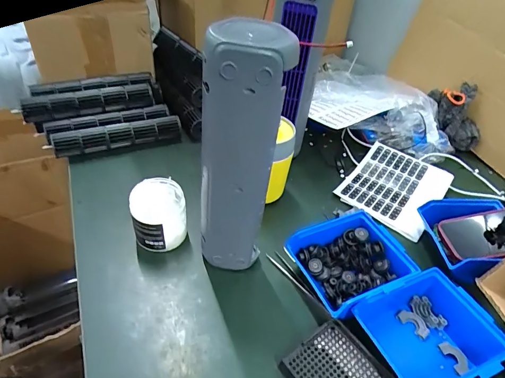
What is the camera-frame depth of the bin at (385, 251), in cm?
46.9
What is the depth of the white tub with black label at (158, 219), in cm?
50.4
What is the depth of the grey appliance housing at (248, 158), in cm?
40.0
